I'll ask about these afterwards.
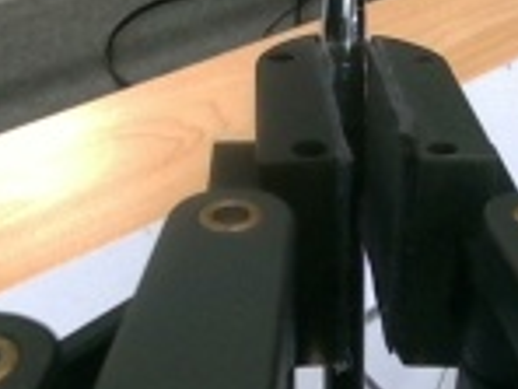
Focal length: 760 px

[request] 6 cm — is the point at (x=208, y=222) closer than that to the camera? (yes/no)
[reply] No
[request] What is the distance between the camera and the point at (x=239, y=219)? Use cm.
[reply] 8.1 cm
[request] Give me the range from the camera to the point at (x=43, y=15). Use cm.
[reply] 149.4 cm
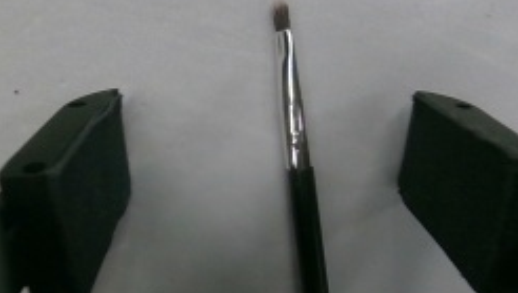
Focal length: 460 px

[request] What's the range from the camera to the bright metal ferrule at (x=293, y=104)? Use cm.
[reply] 10.4 cm
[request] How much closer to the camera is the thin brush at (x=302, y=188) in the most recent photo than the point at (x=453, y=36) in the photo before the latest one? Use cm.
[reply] 32.0 cm
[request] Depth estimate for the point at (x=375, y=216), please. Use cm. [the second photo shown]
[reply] 10.6 cm
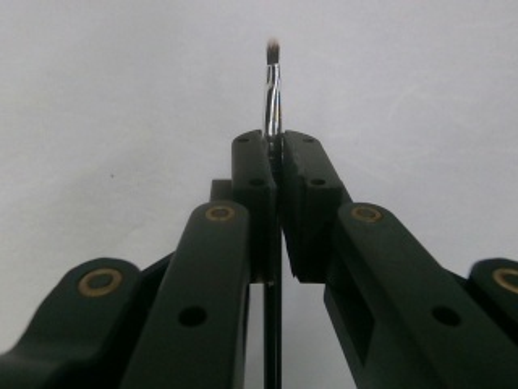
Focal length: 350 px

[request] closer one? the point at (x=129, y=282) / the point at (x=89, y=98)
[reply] The point at (x=129, y=282)
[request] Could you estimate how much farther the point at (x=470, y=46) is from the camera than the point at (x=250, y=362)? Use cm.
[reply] 2.4 cm
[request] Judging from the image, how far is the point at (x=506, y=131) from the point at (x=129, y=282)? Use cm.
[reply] 18.5 cm
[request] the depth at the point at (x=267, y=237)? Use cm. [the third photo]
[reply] 9.0 cm
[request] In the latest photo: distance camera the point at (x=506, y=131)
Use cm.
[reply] 17.1 cm
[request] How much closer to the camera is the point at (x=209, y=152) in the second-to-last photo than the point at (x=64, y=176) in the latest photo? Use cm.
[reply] 4.1 cm
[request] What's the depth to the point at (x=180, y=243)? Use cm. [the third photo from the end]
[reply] 7.6 cm
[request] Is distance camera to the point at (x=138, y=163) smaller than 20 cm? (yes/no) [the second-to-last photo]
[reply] Yes
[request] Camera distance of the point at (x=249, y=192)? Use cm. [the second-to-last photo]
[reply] 10.4 cm
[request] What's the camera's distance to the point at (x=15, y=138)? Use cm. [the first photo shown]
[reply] 34.9 cm
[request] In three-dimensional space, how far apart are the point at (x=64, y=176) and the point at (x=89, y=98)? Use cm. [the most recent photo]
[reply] 3.5 cm
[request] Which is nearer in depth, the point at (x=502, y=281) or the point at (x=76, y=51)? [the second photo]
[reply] The point at (x=502, y=281)
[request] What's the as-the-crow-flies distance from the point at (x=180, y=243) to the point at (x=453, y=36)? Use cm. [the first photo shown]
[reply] 38.0 cm
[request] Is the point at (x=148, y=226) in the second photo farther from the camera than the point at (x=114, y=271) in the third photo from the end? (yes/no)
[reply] No
